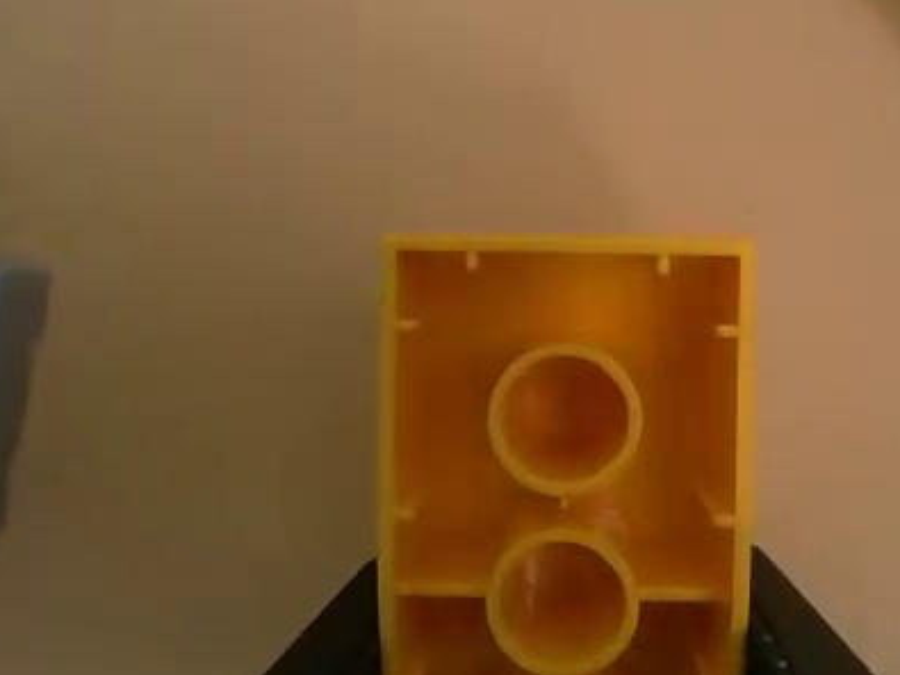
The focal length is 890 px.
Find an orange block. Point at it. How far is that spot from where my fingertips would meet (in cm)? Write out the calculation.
Where the fingertips would meet: pixel (564, 601), depth ≈ 9.5 cm
Orange block: pixel (568, 464), depth ≈ 8.0 cm
Forward = object depth − fingertip depth = 8.0 − 9.5 = -1.5 cm
Right of the fingertips ≈ 0.0 cm
Down from the fingertips ≈ -1.8 cm
Distance = √(forward² + right² + down²) = √((-1.5)² + 0.0² + (-1.8)²) = 2.3 cm
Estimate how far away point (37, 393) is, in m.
0.102
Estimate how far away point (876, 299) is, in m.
0.099
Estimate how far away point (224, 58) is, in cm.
10.0
